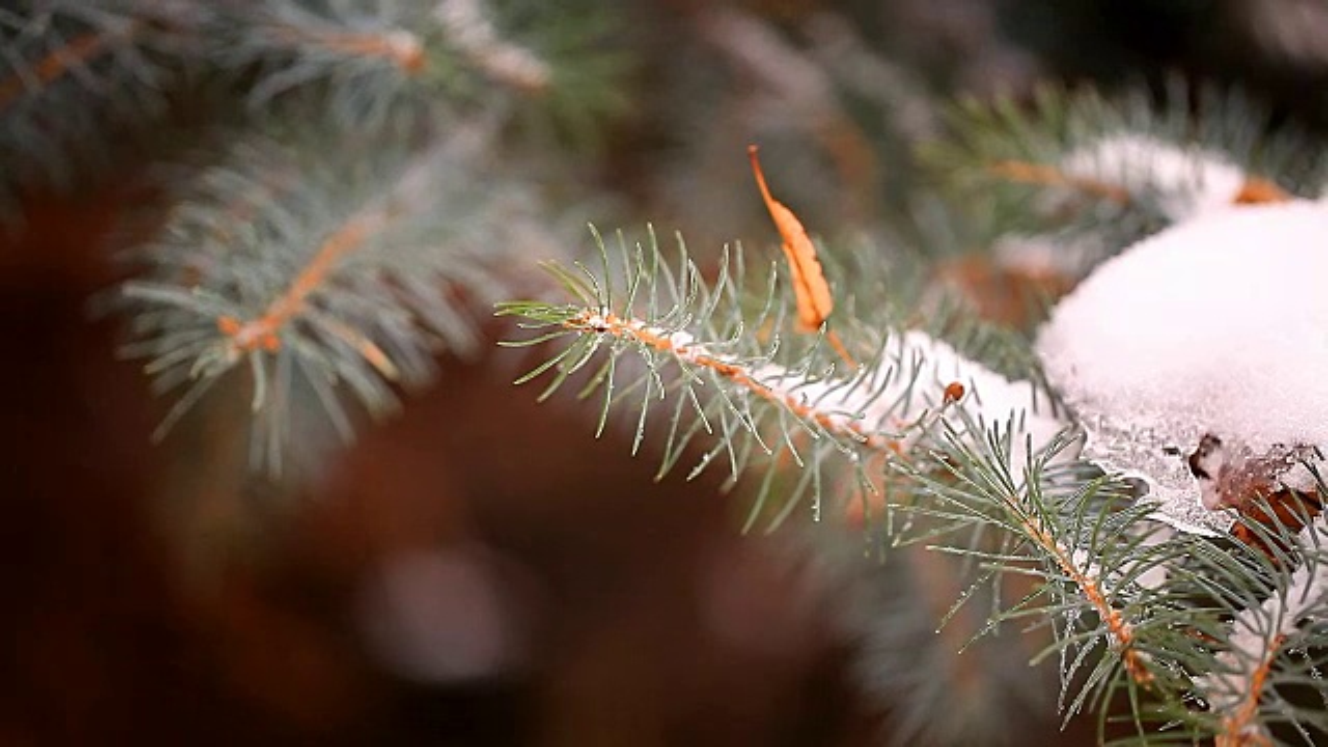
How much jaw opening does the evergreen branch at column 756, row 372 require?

about 0.046 m

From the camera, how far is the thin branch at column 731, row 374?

about 0.286 m

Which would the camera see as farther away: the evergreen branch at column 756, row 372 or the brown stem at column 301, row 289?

the brown stem

